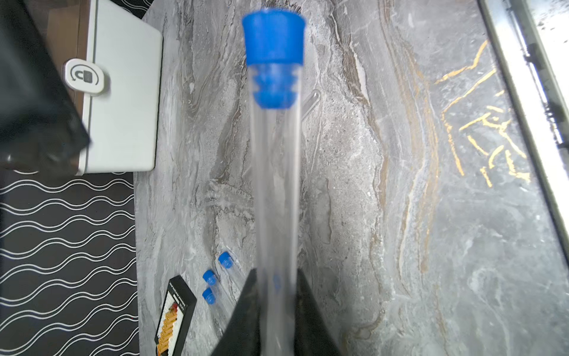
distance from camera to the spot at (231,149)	320 mm
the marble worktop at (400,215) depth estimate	185 mm
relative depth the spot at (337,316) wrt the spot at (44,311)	-202 mm
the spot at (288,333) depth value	60 mm
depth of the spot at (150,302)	464 mm
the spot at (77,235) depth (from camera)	476 mm
